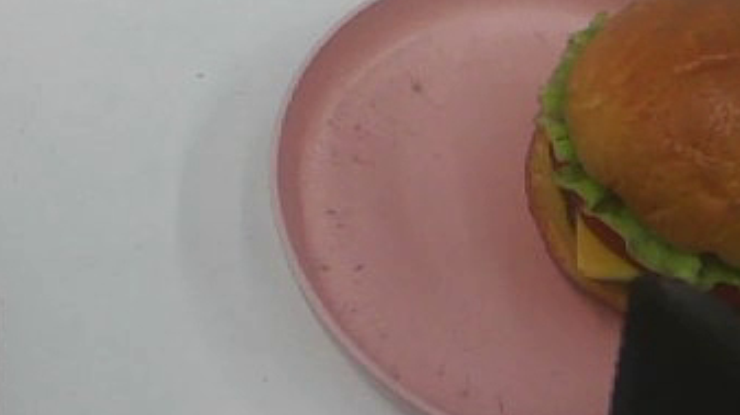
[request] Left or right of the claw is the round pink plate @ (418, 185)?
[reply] Measured against the claw, the round pink plate @ (418, 185) lies right.
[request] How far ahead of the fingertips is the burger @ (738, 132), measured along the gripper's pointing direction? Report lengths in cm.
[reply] The approach depth from the fingertips to the burger @ (738, 132) is about 17.7 cm.
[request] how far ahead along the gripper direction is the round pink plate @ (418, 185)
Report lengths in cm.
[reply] Only counting the approach direction, the round pink plate @ (418, 185) is forward of the fingertip plane by 26.2 cm.
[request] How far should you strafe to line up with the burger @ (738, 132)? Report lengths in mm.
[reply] To line the gripper up with the burger @ (738, 132), it needs to move 124 mm to the right.
